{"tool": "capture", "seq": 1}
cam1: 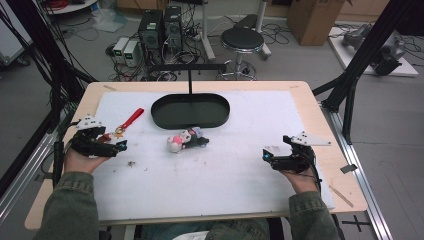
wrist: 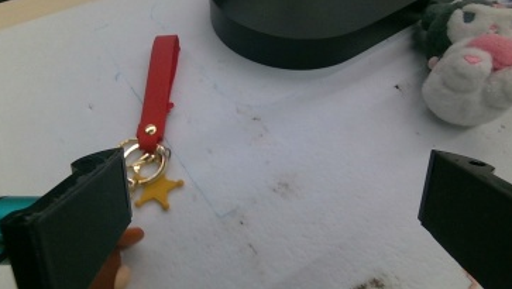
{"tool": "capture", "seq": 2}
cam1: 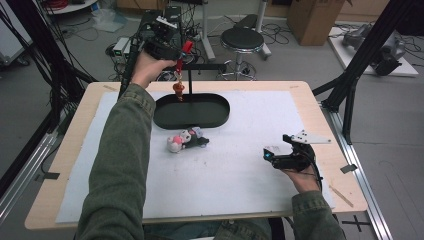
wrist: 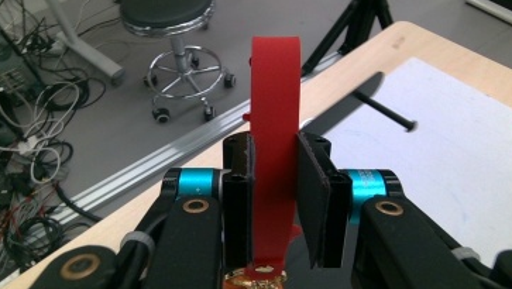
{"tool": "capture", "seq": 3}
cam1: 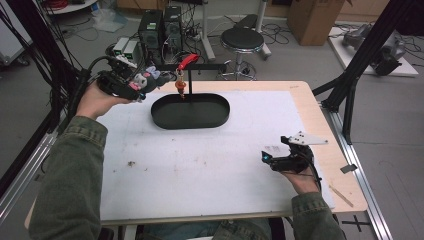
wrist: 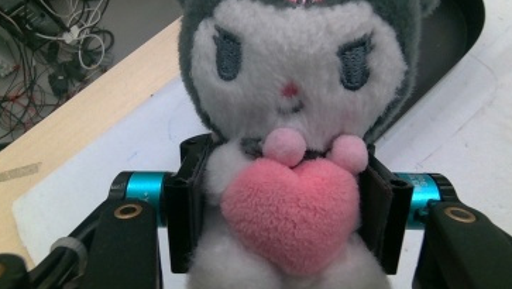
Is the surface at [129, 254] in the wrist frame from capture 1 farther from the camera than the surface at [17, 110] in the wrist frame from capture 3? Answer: no
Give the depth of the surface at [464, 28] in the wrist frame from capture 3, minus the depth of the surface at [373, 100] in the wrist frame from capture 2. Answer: -0.141 m
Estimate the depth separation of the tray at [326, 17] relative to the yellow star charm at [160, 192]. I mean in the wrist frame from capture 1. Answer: 0.104 m
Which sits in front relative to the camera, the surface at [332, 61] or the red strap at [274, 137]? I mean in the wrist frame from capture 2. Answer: the red strap at [274, 137]
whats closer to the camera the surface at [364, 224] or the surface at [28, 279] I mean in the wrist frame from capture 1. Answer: the surface at [28, 279]
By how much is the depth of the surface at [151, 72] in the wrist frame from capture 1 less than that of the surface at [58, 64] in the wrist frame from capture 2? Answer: 1.253 m
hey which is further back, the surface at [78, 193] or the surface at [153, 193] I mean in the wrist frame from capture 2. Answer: the surface at [78, 193]
